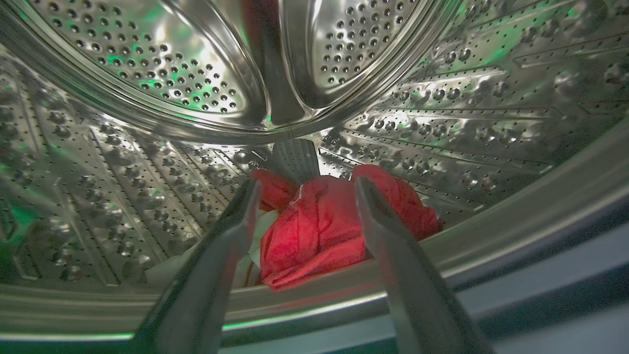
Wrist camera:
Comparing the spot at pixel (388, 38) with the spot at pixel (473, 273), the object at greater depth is the spot at pixel (388, 38).
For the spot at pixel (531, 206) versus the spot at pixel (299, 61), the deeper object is the spot at pixel (299, 61).
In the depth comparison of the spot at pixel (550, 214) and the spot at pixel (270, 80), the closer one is the spot at pixel (550, 214).
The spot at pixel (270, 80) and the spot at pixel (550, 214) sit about 33.6 cm from each other.
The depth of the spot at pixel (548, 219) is 11.1 cm.
